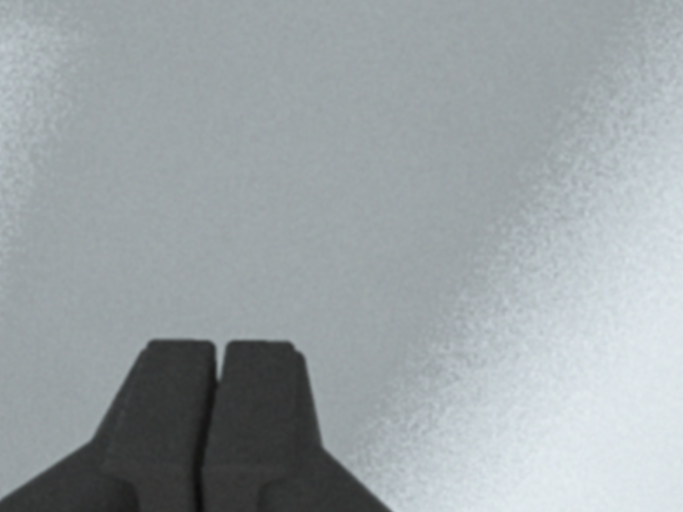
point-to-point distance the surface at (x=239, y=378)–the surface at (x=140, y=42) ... 7.2 cm
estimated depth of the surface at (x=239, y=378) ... 8.4 cm
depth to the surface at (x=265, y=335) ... 15.4 cm
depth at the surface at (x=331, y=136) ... 13.8 cm
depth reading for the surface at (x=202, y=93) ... 13.3 cm
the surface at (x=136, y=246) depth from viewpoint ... 14.4 cm
